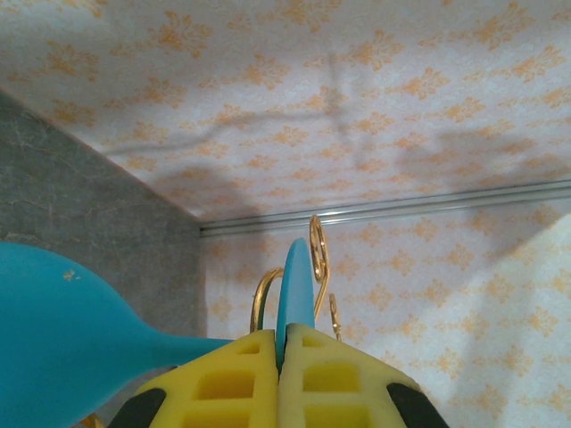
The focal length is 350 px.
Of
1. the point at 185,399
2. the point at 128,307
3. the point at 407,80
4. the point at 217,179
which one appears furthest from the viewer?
the point at 217,179

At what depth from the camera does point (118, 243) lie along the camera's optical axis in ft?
1.795

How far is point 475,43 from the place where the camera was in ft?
1.199

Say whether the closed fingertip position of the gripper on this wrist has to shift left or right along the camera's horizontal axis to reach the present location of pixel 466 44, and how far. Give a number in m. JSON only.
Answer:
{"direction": "right", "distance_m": 0.194}

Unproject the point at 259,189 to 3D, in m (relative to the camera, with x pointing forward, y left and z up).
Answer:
(0.710, 0.044, 0.051)

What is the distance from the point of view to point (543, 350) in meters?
0.684

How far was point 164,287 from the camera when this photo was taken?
0.668m

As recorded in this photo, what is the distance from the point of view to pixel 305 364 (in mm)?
70

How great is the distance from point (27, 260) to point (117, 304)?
0.034m

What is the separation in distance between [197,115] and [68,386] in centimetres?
40.0

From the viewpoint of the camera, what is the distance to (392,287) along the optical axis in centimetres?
78.1

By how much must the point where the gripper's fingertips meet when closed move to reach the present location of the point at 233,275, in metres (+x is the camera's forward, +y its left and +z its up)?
(0.772, 0.119, -0.116)

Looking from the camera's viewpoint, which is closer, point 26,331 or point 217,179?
point 26,331

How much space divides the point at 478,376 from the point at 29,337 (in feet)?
2.655

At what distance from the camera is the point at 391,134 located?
0.533m

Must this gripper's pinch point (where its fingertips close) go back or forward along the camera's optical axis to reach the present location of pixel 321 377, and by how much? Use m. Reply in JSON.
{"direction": "back", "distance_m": 0.022}

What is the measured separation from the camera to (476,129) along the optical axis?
531 millimetres

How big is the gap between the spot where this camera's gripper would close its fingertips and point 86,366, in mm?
65

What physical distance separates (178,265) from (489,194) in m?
0.689

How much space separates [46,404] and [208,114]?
402mm

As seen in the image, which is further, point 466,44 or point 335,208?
point 335,208

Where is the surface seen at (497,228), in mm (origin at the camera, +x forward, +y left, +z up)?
(765, -475, -31)

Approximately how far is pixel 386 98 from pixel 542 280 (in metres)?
0.563

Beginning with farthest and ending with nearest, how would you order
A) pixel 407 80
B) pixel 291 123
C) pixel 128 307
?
pixel 291 123 → pixel 407 80 → pixel 128 307

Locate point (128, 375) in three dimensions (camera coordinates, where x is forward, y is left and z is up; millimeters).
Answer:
(116, 51, -54)

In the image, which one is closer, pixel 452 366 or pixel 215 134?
pixel 215 134

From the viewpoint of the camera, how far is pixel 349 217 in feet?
2.725
